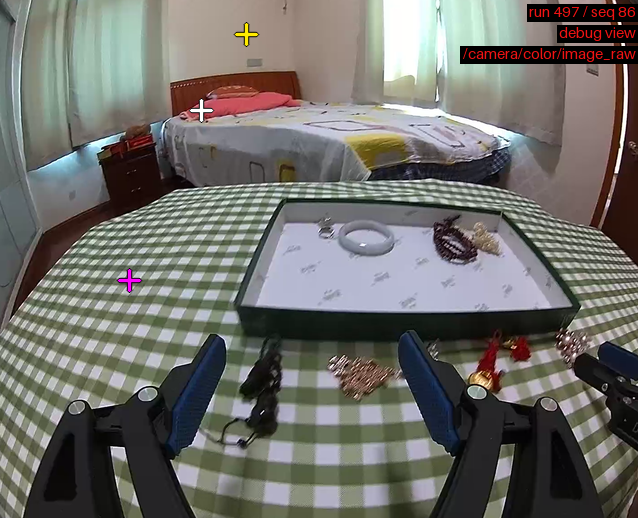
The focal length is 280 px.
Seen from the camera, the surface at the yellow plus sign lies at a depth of 198.5 cm.
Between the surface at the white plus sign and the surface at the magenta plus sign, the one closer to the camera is the surface at the magenta plus sign.
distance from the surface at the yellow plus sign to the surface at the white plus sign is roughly 110.4 cm
